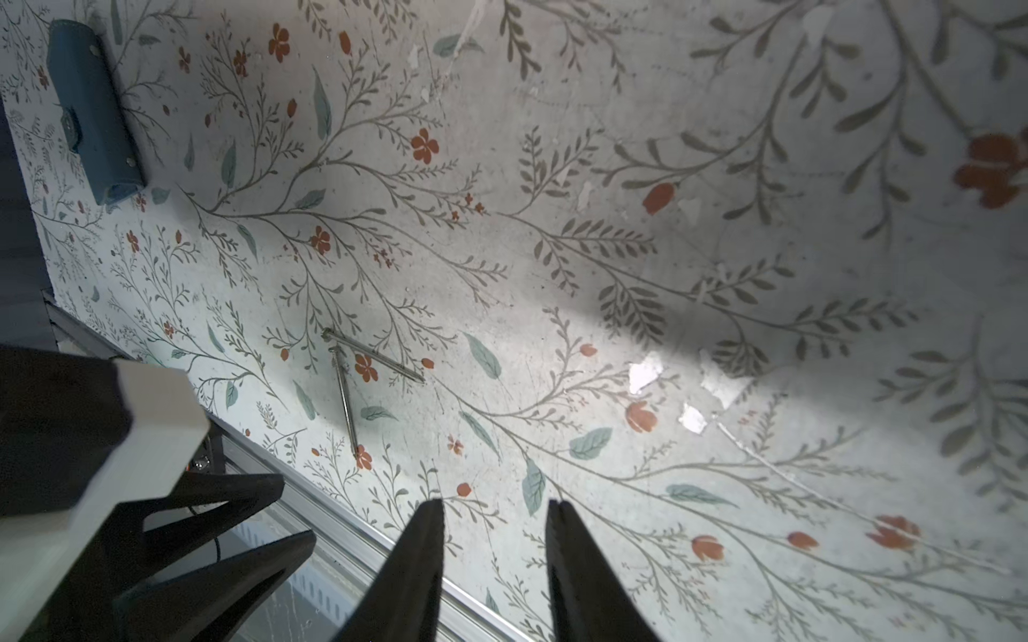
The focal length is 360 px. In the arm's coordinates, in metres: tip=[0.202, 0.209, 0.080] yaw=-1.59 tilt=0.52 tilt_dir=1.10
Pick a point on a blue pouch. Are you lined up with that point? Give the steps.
Blue pouch: pixel (98, 137)
Where the gripper would land: (577, 398)
Gap right in the picture ≈ -0.360 m
Gap up in the picture ≈ 0.125 m
Picture right, in the arm's axes = (cos(yaw), sin(yaw)) = (cos(-1.59), sin(-1.59)) = (-0.019, -1.000)
Picture up, in the arm's axes = (-sin(yaw), cos(yaw)) = (1.000, -0.019)
Move = gap right × picture right + gap up × picture up = -0.360 × (-0.019, -1.000) + 0.125 × (1.000, -0.019) = (0.132, 0.358) m
Target = tip + move = (0.202, 0.209) + (0.132, 0.358) = (0.334, 0.567) m
Distance to move = √(0.132² + 0.358²) = 0.382 m
Lined up (within 0.02 m)? 0.382 ≥ 0.02, so no
